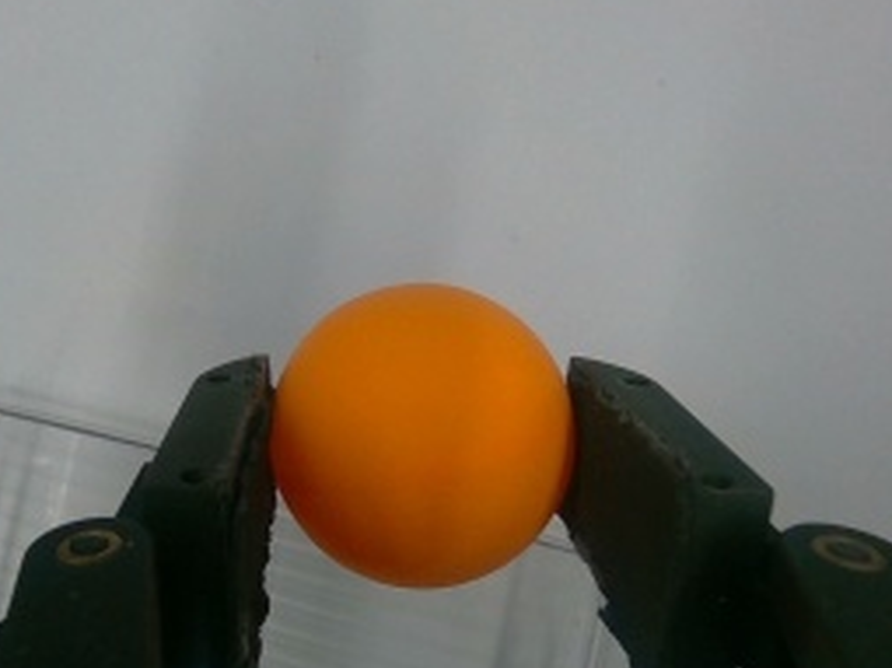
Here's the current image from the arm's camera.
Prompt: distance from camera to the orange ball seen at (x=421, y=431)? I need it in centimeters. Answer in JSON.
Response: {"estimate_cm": 7.9}

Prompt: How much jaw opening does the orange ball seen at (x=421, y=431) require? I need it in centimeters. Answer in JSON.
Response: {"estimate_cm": 3.4}

